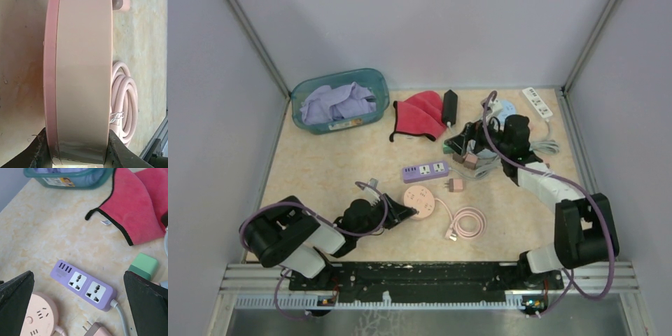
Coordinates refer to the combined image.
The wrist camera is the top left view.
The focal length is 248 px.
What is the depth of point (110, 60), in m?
0.10
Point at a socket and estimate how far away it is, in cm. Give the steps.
Position in the image: (83, 62)
Endpoints: (43, 70), (112, 70)
Size in the image = 112 - 43 = 69 px
Physical size ~ 2.8 cm
Depth = focal length * physical size / size in the image = 248 * 2.8 / 69 = 10.1 cm
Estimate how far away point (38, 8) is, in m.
0.17
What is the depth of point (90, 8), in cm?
10.4
